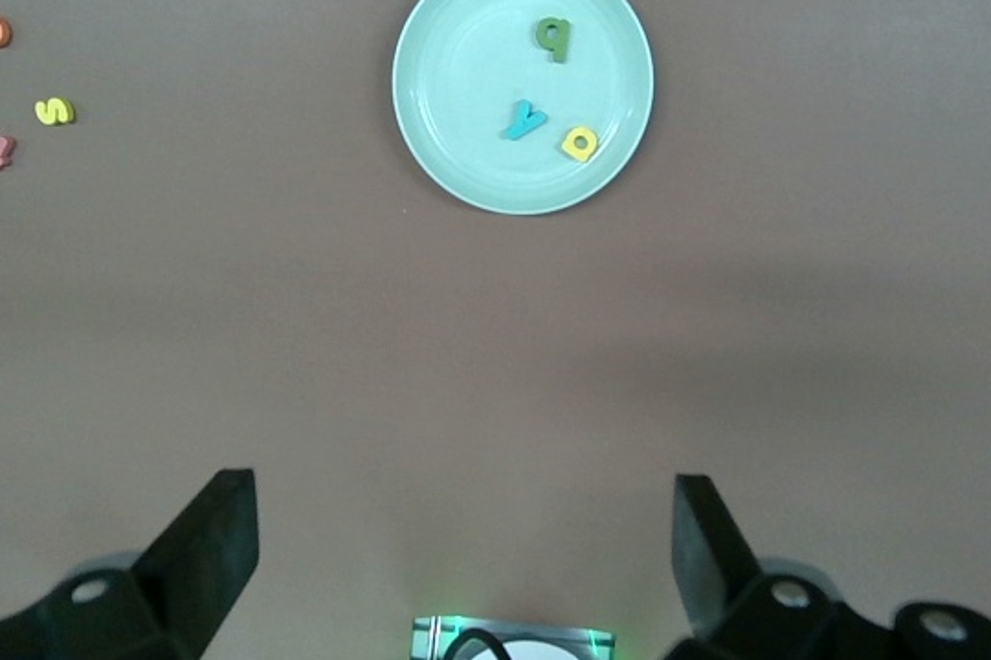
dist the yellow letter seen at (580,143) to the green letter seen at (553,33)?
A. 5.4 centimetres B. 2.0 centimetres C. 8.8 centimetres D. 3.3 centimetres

C

